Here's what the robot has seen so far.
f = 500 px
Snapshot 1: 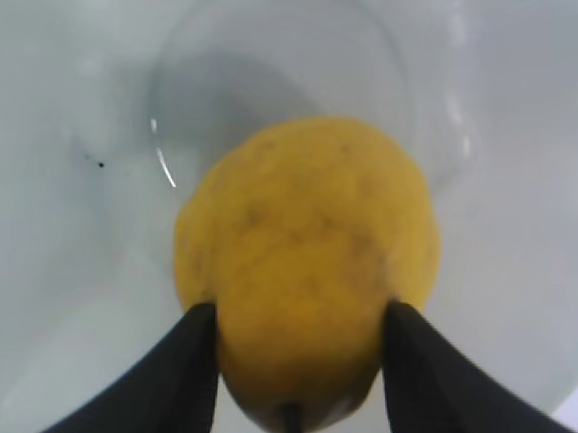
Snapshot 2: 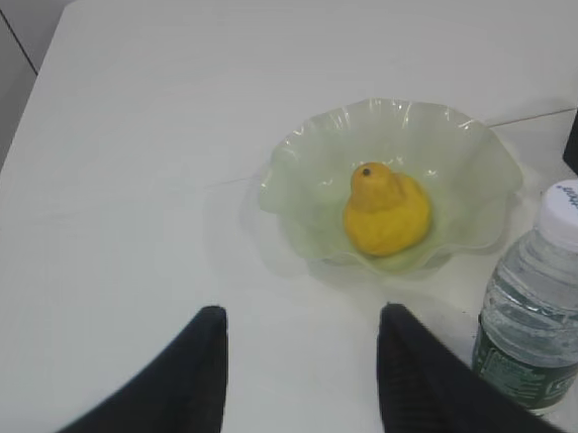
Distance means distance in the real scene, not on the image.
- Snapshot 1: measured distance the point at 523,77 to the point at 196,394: 0.153 m
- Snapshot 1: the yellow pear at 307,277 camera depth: 0.101 m
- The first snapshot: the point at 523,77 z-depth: 0.175 m
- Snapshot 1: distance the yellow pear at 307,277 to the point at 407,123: 0.102 m
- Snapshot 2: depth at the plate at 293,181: 0.477 m
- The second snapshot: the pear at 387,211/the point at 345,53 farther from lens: the point at 345,53
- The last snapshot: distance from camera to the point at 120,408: 0.076 m
